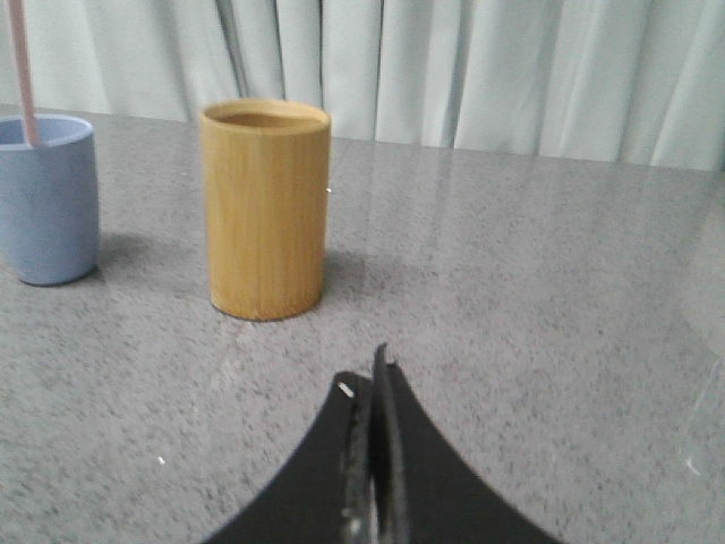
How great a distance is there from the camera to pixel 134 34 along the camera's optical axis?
74.7 cm

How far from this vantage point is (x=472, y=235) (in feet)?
1.68

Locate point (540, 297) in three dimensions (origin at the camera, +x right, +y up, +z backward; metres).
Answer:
(0.136, -0.029, -0.419)

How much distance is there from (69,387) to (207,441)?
0.09m

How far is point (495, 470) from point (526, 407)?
0.172ft

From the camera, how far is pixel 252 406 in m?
0.30

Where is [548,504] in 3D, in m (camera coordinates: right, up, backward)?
(0.086, -0.111, -0.253)

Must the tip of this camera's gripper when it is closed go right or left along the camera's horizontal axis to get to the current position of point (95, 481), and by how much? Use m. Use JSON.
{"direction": "left", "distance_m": 0.121}

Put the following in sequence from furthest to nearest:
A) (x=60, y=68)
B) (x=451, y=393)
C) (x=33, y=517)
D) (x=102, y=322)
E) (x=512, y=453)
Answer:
1. (x=60, y=68)
2. (x=102, y=322)
3. (x=451, y=393)
4. (x=512, y=453)
5. (x=33, y=517)

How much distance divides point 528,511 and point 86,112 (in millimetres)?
797

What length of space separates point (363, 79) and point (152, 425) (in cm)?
56.3

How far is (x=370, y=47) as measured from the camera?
714mm

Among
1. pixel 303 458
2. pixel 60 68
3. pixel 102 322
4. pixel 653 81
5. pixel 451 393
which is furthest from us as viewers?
pixel 60 68

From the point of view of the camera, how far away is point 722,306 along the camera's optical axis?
0.42 meters

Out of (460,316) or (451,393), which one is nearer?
(451,393)

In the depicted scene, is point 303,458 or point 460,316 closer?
point 303,458

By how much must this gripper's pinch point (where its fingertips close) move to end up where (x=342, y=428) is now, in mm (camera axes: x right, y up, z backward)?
(-6, 5, 29)

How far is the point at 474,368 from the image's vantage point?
1.110 feet

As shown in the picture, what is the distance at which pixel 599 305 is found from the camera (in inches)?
16.27

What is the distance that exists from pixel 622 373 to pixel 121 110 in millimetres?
740

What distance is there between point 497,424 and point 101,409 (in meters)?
0.21

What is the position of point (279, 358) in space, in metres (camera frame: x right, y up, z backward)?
(-0.048, -0.060, -0.336)

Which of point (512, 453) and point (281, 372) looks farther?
point (281, 372)

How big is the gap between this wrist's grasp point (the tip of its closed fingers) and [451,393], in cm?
21.1

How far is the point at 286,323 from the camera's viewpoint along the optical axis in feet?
1.21

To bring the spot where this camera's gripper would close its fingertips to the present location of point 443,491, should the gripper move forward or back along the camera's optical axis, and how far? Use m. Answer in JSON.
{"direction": "back", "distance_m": 0.045}

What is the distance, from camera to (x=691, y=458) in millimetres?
284
